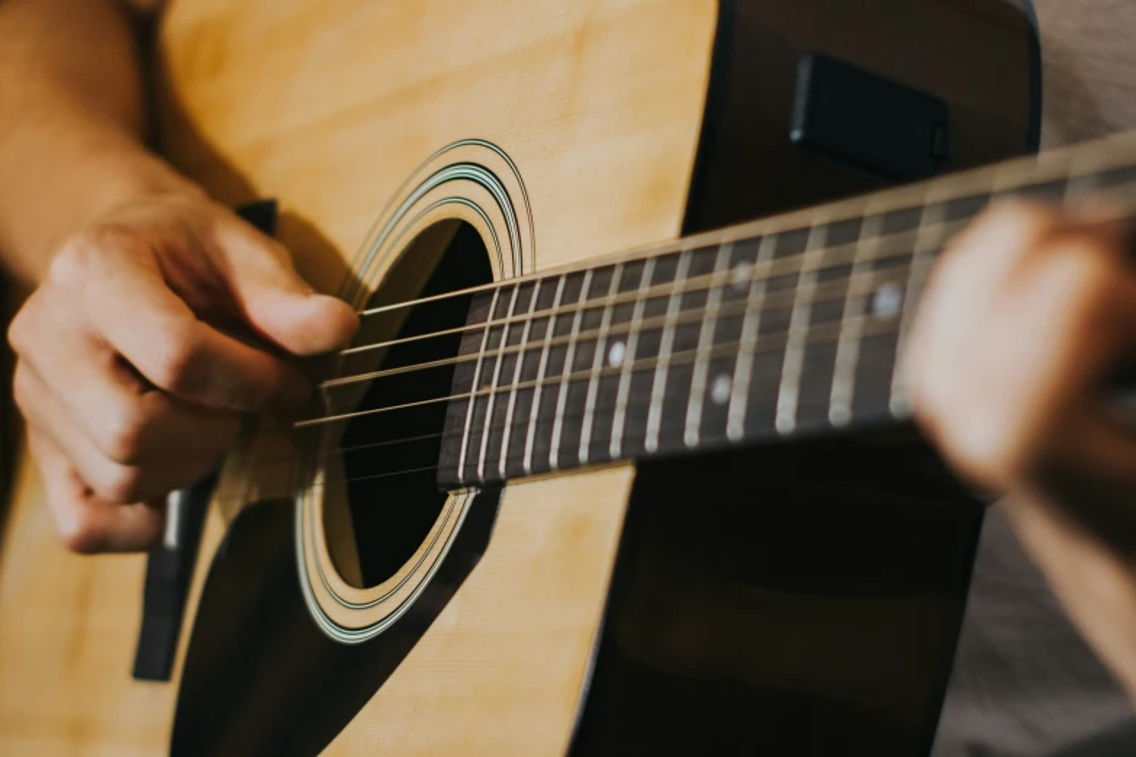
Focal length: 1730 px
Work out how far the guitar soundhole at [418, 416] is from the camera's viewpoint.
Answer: 48.0cm
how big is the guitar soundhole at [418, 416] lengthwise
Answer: 10.4cm
